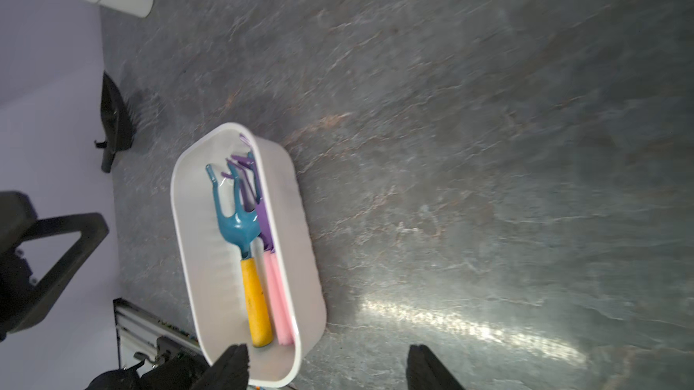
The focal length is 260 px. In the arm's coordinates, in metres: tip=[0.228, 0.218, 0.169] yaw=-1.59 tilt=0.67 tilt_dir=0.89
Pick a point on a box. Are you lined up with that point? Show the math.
Box: at (302, 236)
Spot straight below the gripper: (424, 264)
Gap right in the image ≈ -0.117 m
Gap up in the image ≈ 0.016 m
Image right, in the arm's axes = (cos(yaw), sin(yaw)) = (cos(-1.59), sin(-1.59)) = (-0.019, -1.000)
Image up, in the arm's axes = (-sin(yaw), cos(yaw)) = (1.000, -0.019)
Move = gap right * image right + gap up * image up = -0.117 * (-0.019, -1.000) + 0.016 * (1.000, -0.019) = (0.018, 0.117) m
New position = tip + move = (0.228, 0.218) + (0.018, 0.117) = (0.246, 0.335) m
Length of the move = sqrt(0.018^2 + 0.117^2) = 0.118 m
Lined up (within 0.02 m)? 0.118 >= 0.02, so no
